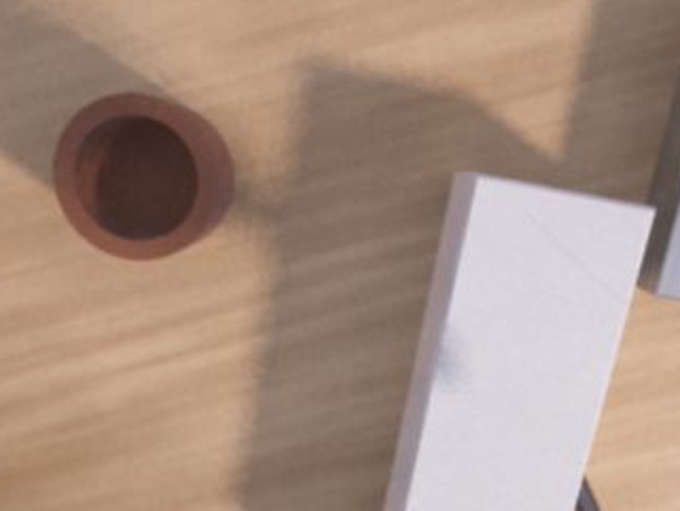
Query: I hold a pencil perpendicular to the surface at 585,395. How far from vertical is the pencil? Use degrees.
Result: 0
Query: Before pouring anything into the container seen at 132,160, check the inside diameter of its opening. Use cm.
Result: 2.5
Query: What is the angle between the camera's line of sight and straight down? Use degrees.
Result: 7
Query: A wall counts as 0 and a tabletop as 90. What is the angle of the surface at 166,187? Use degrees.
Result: 90
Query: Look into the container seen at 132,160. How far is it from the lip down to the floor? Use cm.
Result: 1.5
